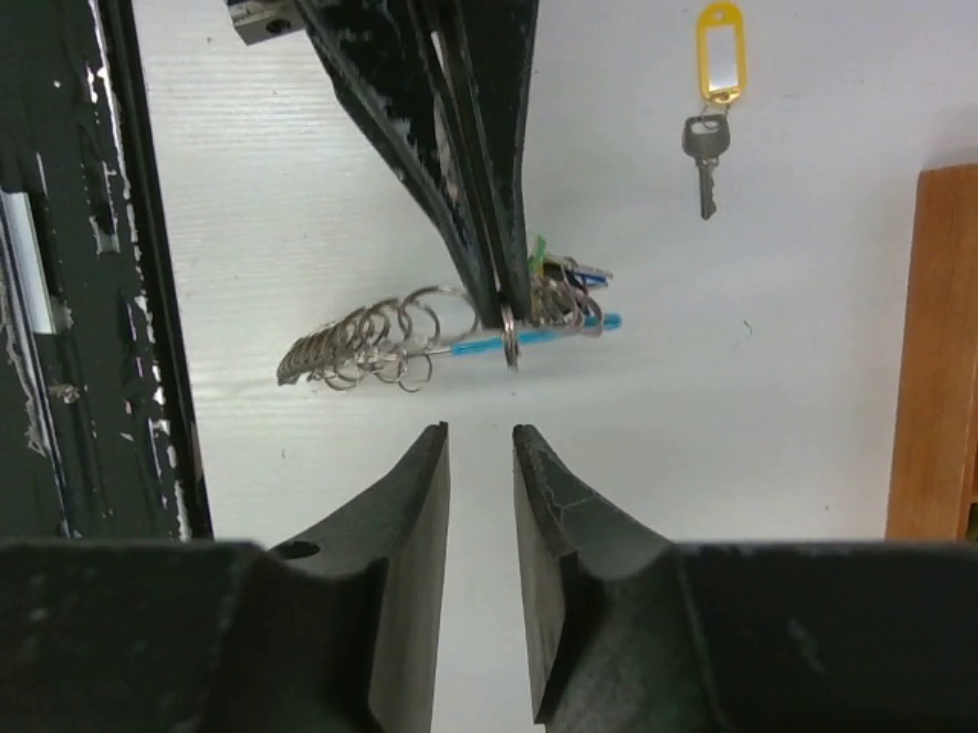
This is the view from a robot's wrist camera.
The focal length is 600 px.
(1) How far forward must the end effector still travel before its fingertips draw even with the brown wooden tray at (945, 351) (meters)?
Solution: 0.12 m.
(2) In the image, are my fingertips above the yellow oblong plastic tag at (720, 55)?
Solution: No.
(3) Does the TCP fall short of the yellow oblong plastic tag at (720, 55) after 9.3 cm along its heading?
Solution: Yes.
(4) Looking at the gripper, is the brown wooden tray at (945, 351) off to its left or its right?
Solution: Right.
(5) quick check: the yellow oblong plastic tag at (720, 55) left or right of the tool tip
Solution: Right.
